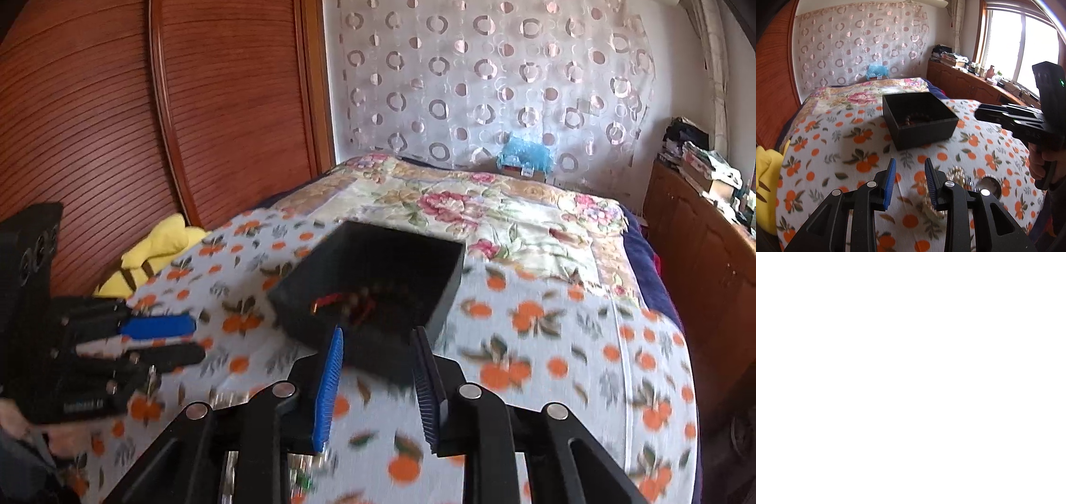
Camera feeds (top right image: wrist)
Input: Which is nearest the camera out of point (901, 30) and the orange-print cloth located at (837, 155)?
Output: The orange-print cloth located at (837, 155).
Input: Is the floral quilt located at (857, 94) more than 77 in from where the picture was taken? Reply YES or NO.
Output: NO.
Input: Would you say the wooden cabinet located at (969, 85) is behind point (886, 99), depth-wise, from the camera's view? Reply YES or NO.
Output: YES.
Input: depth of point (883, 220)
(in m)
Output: 0.123 m.
